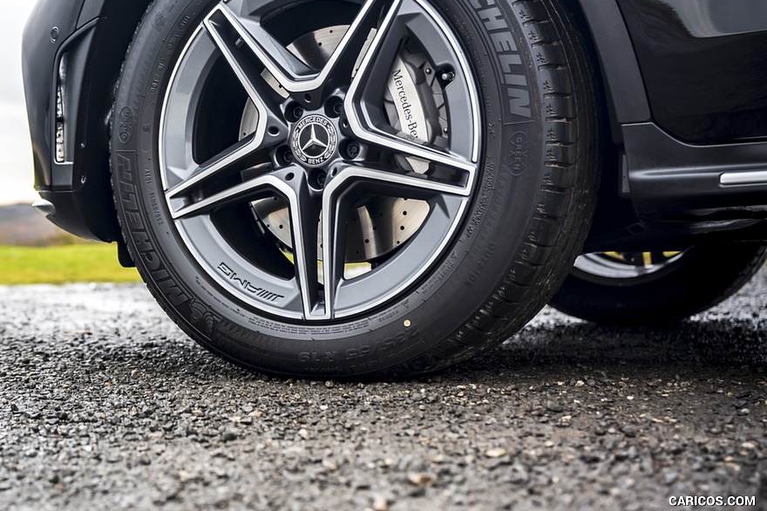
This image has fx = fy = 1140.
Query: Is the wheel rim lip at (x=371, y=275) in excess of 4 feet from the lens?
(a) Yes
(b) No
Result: (a)
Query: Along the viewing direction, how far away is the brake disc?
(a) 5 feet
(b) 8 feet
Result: (a)
